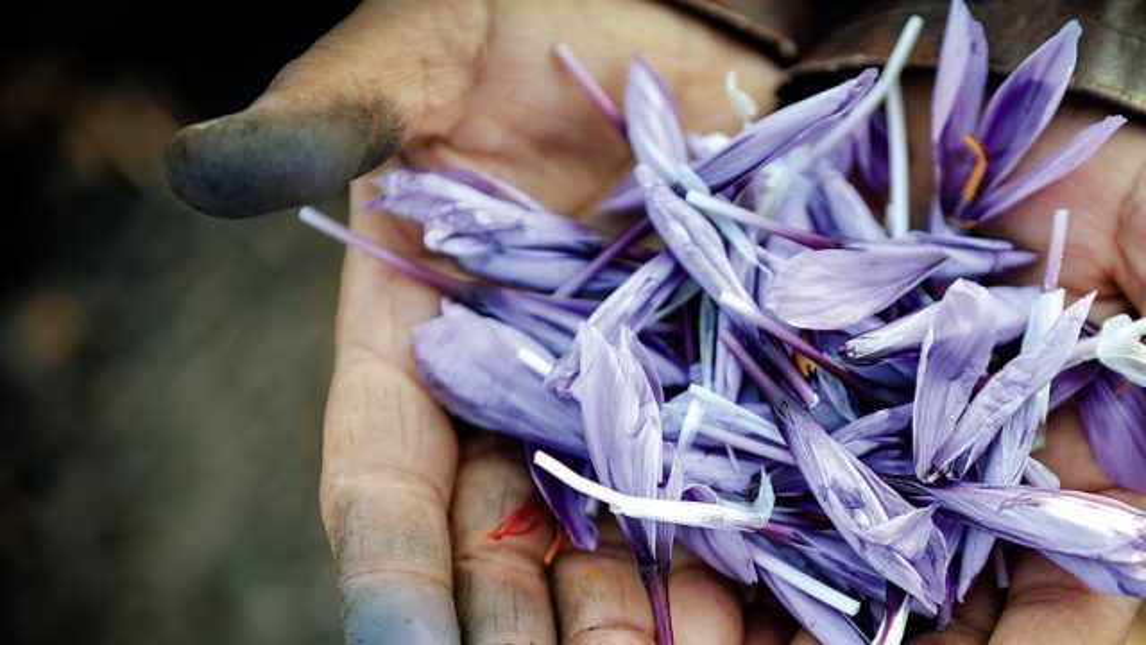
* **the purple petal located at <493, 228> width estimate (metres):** 0.015
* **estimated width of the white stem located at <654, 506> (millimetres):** 3
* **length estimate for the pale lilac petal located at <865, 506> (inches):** 1.5
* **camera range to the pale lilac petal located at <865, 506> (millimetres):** 305
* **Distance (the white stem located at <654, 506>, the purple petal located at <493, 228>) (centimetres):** 6.1
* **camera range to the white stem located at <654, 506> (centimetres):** 30.3
